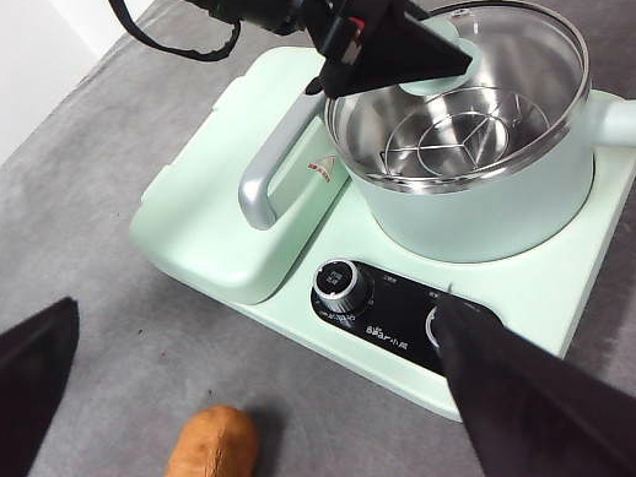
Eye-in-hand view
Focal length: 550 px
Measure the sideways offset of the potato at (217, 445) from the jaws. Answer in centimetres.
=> left by 2.7 cm
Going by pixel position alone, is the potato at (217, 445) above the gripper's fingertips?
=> no
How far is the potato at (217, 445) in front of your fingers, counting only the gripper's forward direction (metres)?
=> 0.181 m
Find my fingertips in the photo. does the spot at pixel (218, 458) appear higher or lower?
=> lower
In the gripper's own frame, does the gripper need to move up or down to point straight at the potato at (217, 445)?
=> down
